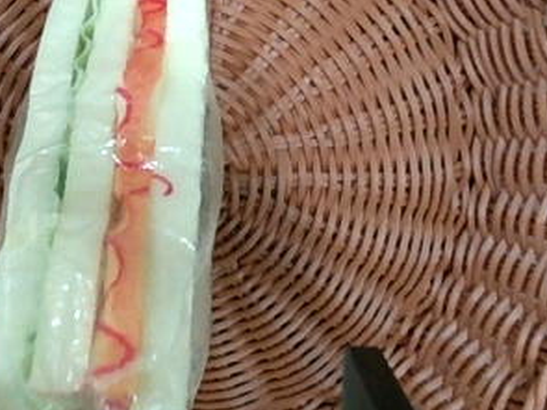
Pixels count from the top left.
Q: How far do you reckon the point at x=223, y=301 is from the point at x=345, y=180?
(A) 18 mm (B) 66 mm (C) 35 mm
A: (B) 66 mm
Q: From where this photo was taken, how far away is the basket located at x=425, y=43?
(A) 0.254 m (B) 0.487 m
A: (A) 0.254 m
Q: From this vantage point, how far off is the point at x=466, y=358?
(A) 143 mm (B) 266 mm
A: (B) 266 mm
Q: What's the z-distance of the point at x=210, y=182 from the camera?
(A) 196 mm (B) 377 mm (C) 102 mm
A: (A) 196 mm
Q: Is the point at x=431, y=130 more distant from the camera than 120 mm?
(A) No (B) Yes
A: (B) Yes
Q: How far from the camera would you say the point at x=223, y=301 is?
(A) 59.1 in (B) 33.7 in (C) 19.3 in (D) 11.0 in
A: (D) 11.0 in
